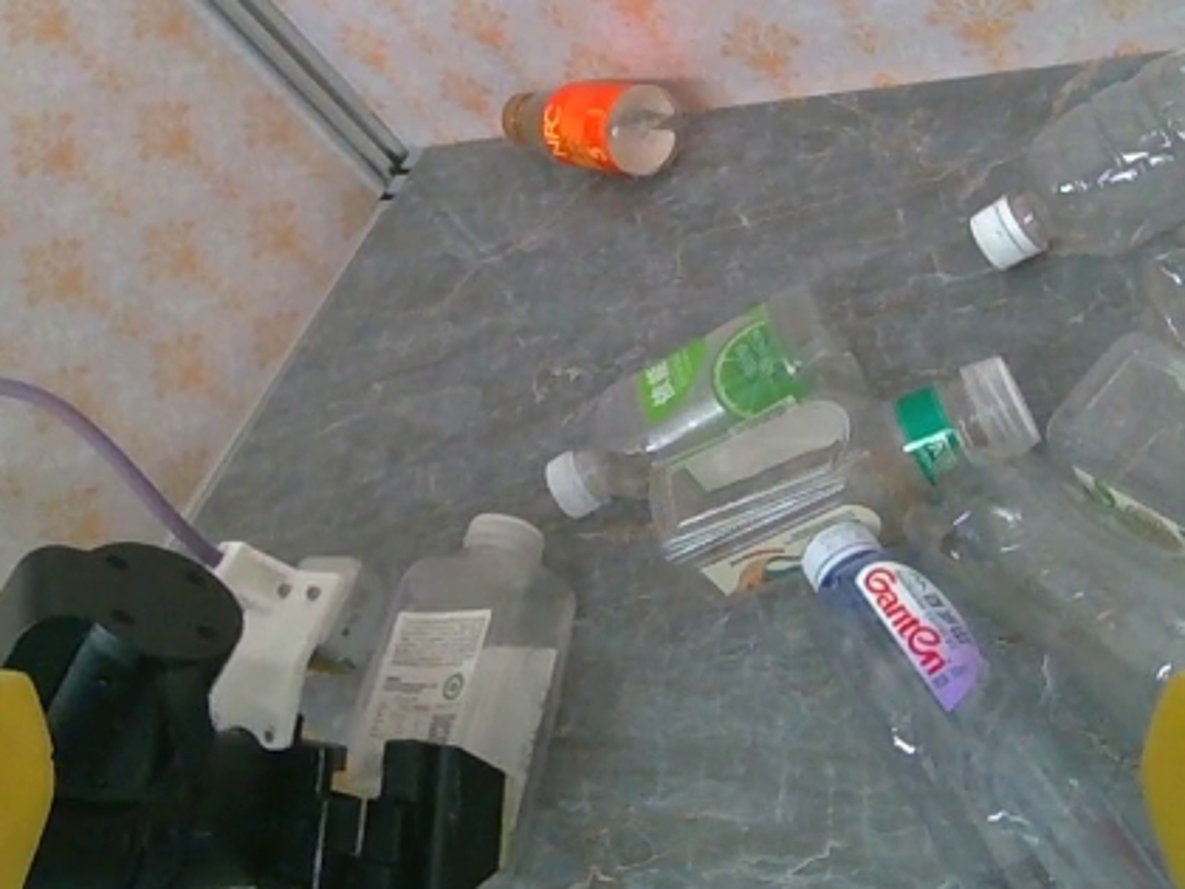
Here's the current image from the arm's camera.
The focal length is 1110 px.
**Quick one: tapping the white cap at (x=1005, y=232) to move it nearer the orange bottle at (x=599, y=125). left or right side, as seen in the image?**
right

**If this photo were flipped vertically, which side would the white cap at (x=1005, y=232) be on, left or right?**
right

